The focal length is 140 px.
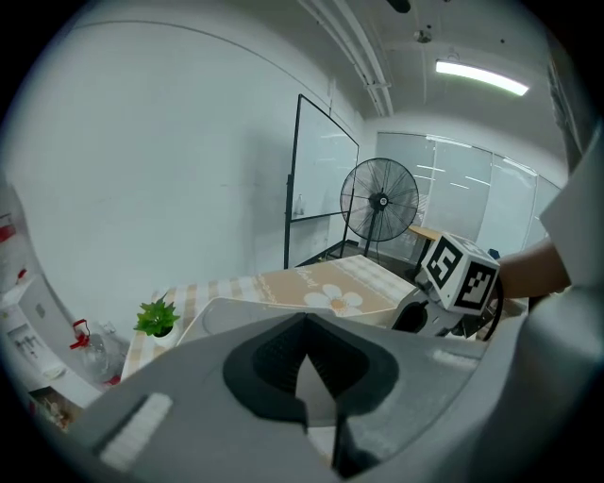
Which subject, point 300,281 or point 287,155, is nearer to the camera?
point 300,281

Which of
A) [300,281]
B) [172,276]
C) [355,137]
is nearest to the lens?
[300,281]

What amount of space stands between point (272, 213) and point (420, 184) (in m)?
2.433

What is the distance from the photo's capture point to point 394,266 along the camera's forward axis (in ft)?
7.017

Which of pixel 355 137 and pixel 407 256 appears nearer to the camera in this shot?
pixel 355 137

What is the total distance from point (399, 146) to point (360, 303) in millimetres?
2810

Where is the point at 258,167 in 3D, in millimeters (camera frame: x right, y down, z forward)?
(-328, -559, 959)

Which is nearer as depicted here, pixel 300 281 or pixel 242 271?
pixel 300 281

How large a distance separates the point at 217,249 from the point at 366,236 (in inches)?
52.29

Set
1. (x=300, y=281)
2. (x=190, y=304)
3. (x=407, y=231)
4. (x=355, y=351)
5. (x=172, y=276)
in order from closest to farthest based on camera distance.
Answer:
(x=355, y=351) → (x=190, y=304) → (x=300, y=281) → (x=172, y=276) → (x=407, y=231)

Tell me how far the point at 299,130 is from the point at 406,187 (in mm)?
978

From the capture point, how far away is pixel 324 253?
7.087 ft

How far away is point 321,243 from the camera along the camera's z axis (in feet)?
6.657

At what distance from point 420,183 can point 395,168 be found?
147.5 centimetres

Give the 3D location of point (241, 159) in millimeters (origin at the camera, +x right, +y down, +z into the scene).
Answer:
(-416, -564, 844)

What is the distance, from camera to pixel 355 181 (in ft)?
4.133

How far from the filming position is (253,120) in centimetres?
79.2

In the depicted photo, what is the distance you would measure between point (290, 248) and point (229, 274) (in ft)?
2.216

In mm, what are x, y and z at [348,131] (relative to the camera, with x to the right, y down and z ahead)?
(700, -1690, 1784)

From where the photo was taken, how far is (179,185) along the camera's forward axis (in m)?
0.611

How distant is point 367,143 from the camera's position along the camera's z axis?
2207 millimetres

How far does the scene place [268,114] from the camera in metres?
0.853

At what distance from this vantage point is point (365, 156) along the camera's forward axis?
2.299 meters
